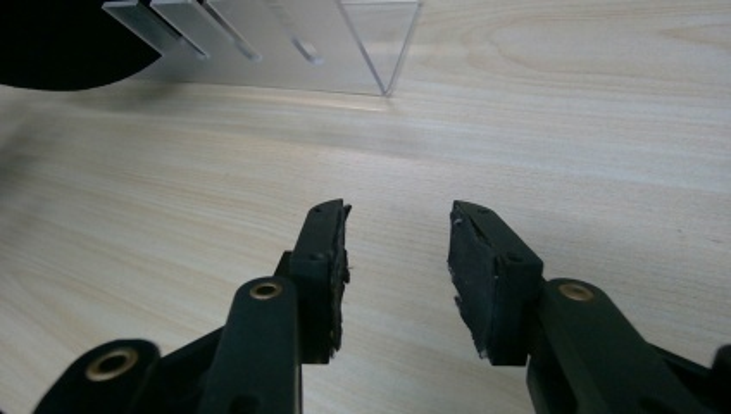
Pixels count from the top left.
the surface at (93, 47) depth (centimeters) ... 20
the surface at (488, 321) depth (centimeters) ... 8
the surface at (624, 21) depth (centimeters) ... 17
